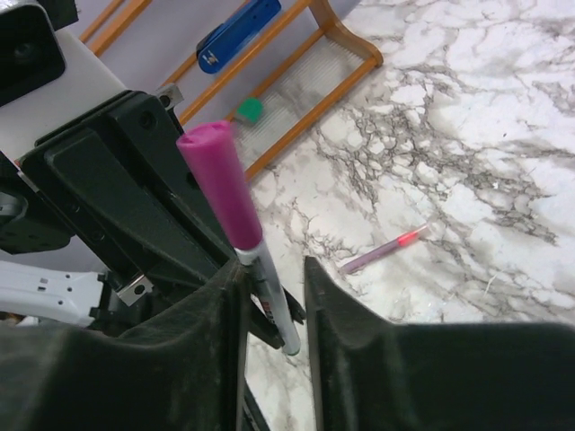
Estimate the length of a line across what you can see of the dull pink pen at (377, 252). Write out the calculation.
Actual span ≈ 11.8 cm
Edge pixels: (342, 271), (426, 228)
Span in pixels = √((426 − 342)² + (271 − 228)²) = 94 px
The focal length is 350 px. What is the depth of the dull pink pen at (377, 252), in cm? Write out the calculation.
Distance from the camera = focal length × actual span / span in pixels = 350 × 11.8 / 94 = 43.9 cm
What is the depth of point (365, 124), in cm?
55.5
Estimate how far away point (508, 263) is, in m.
0.371
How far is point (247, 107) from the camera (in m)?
0.692
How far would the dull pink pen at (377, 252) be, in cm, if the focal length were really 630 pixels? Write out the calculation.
Distance from the camera = focal length × actual span / span in pixels = 630 × 11.8 / 94 = 79.1 cm
